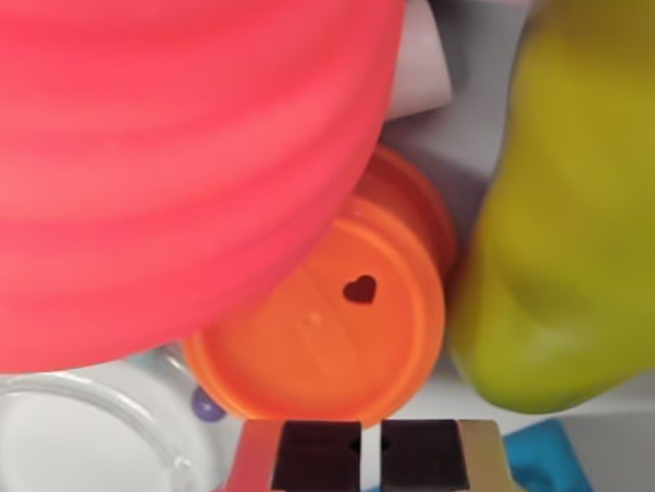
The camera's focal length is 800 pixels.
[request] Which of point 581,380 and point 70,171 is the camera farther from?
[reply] As for point 581,380 and point 70,171, the farther away is point 581,380.
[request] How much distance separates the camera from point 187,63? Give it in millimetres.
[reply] The picture puts point 187,63 at a depth of 67 mm.
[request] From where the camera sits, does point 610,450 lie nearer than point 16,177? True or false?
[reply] false
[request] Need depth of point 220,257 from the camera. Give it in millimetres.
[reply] The distance from the camera to point 220,257 comes out to 79 mm.
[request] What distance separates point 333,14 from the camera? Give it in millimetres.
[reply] Point 333,14 appears at a camera distance of 73 mm.
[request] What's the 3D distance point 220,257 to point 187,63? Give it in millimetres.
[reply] A string stretched from point 220,257 to point 187,63 would measure 20 mm.
